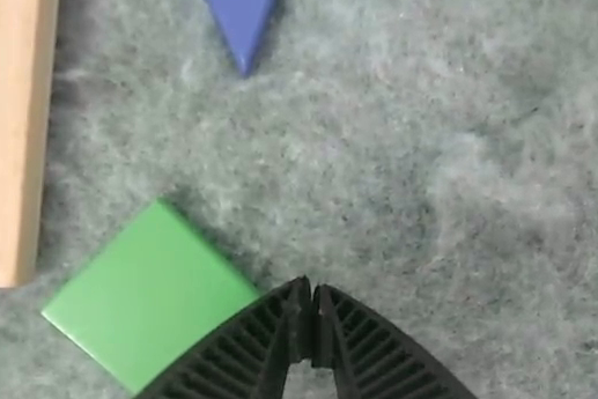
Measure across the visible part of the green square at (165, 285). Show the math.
Physical size ≈ 3.4 cm
Endpoints: (91, 356), (208, 245)
Size in pixels = √((208 − 91)² + (356 − 245)²) = 161 px
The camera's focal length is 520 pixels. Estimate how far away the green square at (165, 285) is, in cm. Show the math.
Depth = focal length × physical size / size in pixels = 520 × 3.4 / 161 = 11.0 cm
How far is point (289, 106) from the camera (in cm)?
12.7
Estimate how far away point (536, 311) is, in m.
0.14
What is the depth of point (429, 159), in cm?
13.1
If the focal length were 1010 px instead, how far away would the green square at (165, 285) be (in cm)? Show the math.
Depth = focal length × physical size / size in pixels = 1010 × 3.4 / 161 = 21.3 cm
